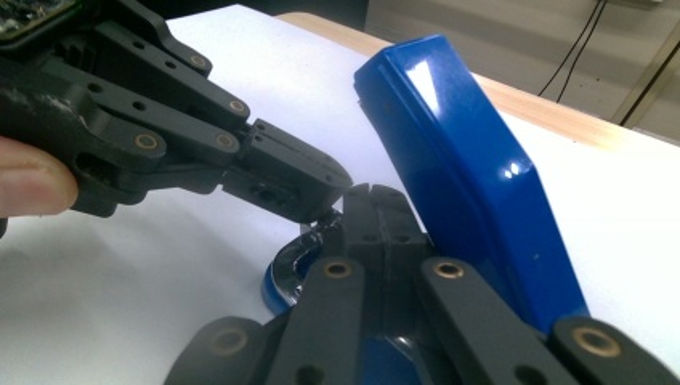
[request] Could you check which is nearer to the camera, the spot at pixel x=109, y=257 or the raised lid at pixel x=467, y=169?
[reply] raised lid at pixel x=467, y=169
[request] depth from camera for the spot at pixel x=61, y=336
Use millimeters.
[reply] 127
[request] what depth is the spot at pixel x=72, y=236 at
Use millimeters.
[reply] 161
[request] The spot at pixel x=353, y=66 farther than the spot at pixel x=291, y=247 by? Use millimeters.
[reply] 169
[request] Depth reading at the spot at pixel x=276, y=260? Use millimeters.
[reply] 137
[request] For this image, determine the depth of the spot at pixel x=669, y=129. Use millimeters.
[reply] 1071
